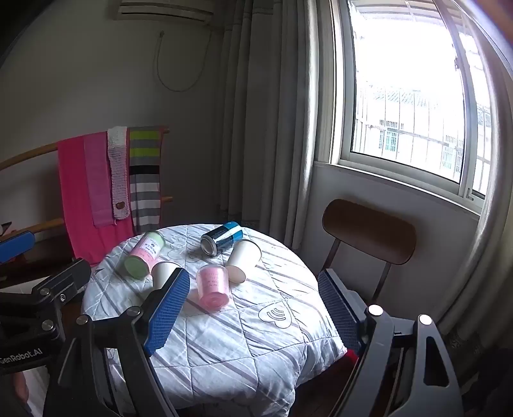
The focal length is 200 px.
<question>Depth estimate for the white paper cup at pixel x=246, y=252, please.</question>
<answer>About 0.429 m</answer>
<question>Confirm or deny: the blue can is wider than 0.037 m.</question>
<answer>Yep</answer>
